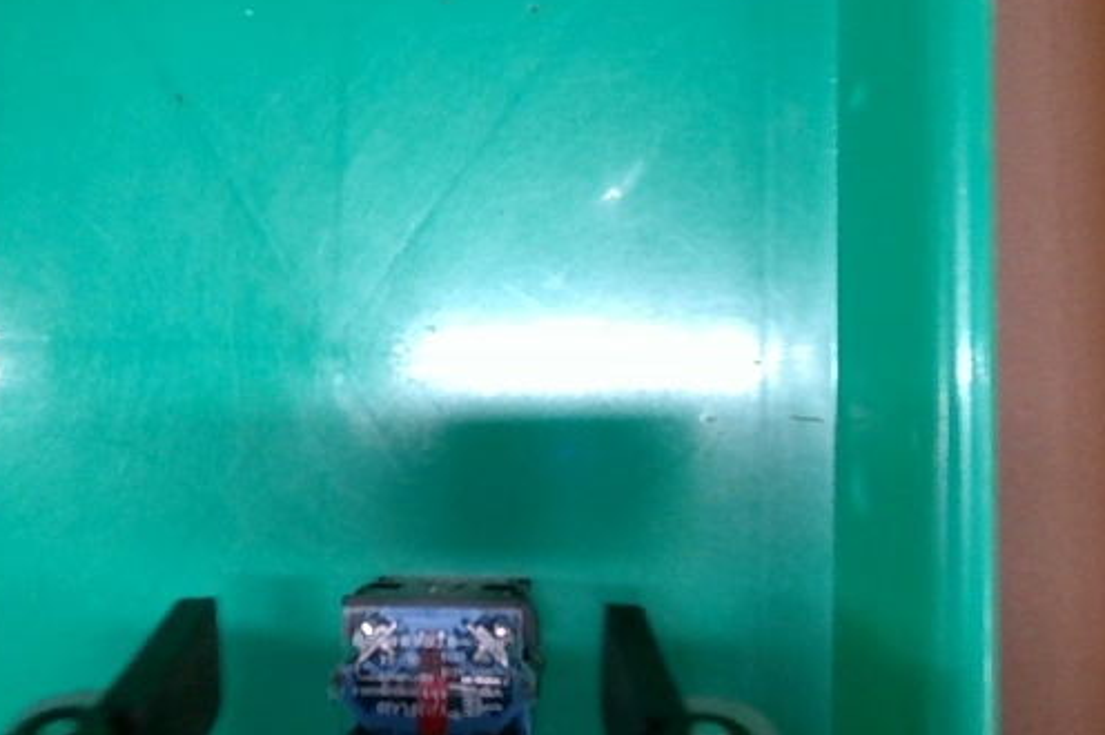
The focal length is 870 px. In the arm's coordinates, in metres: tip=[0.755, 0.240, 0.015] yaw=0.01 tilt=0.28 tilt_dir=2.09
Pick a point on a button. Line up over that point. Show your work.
Button: at (428, 700)
Going straight down, the gripper lands at: (417, 642)
Gap right in the picture ≈ 0.004 m
Gap up in the picture ≈ -0.006 m
Picture right, in the arm's axes = (cos(yaw), sin(yaw)) = (cos(0.01), sin(0.01)) = (1.000, 0.010)
Picture up, in the arm's axes = (-sin(yaw), cos(yaw)) = (-0.010, 1.000)
Move = gap right * picture right + gap up * picture up = 0.004 * (1.000, 0.010) + (-0.006) * (-0.010, 1.000) = (0.004, -0.006) m
New position = tip + move = (0.755, 0.240) + (0.004, -0.006) = (0.759, 0.234) m
Length of the move = sqrt(0.004^2 + (-0.006)^2) = 0.007 m
Lined up before moving (within 0.02 m)? 0.007 < 0.02, so yes
